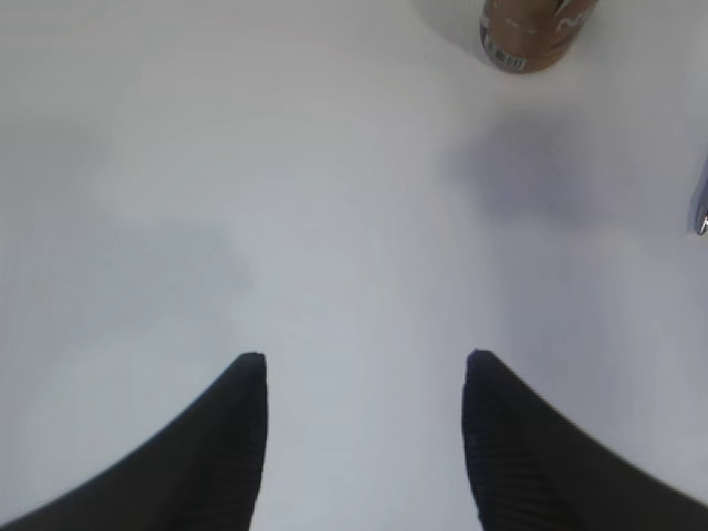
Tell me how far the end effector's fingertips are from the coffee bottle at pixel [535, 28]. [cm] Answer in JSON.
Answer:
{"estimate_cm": 24.6}
